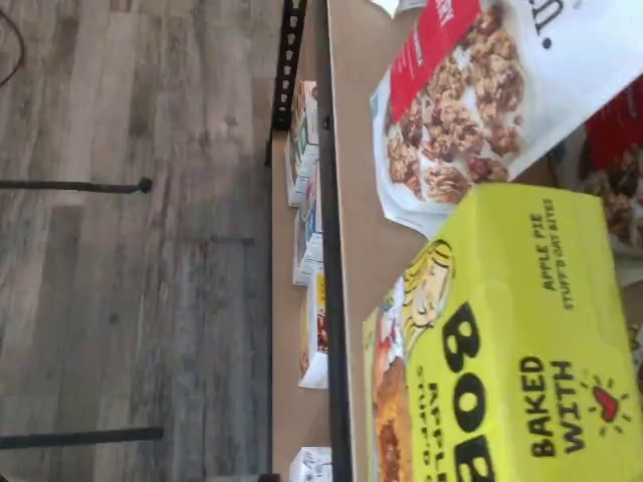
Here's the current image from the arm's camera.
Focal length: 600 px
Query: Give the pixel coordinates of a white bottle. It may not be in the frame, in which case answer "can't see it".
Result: can't see it
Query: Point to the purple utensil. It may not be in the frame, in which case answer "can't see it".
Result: can't see it
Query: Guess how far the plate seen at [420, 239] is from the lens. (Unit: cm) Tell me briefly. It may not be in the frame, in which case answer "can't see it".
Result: can't see it
Query: Which is further off, the green box seen at [502, 341] or pixel [164, 42]? Tell me briefly. It may not be in the frame, in which case answer "can't see it".
Result: Pixel [164, 42] is further.
